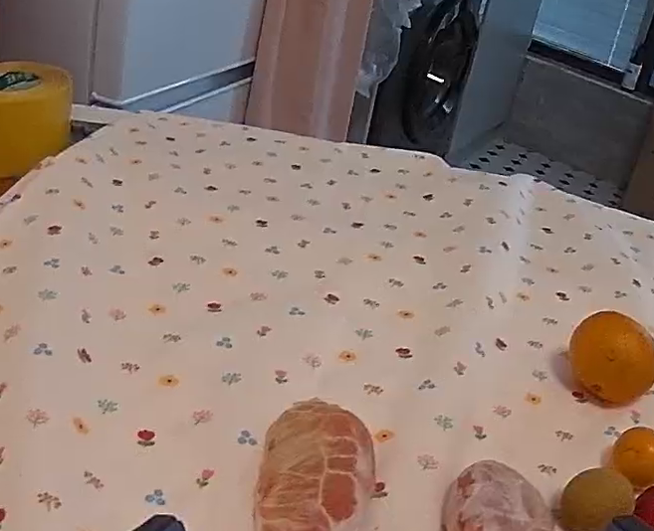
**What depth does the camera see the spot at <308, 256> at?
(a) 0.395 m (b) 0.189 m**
(a) 0.395 m

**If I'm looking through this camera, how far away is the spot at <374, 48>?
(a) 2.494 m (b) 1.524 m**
(b) 1.524 m

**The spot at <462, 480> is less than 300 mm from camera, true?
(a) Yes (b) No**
(a) Yes

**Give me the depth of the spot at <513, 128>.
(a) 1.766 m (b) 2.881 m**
(b) 2.881 m

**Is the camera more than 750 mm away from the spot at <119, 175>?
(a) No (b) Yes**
(a) No

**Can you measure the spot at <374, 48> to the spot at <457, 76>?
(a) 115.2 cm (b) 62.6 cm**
(b) 62.6 cm

